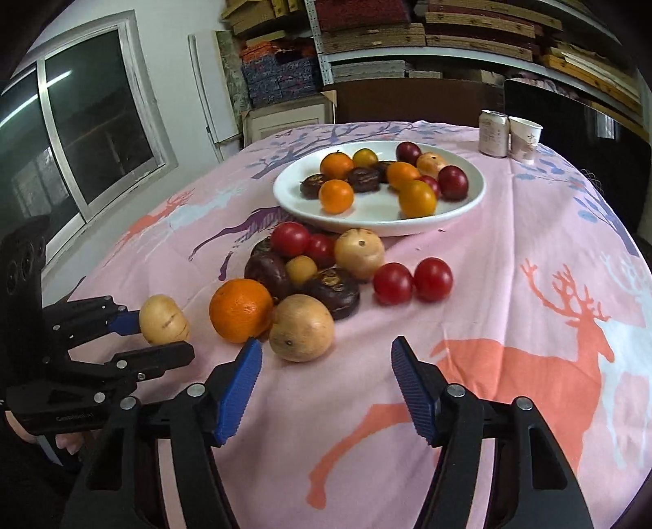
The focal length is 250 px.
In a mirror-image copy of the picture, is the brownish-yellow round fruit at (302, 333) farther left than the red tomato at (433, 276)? no
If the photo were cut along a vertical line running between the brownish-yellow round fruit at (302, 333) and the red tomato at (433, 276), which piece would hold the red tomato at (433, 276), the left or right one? right
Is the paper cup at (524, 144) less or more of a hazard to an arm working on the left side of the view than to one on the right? less
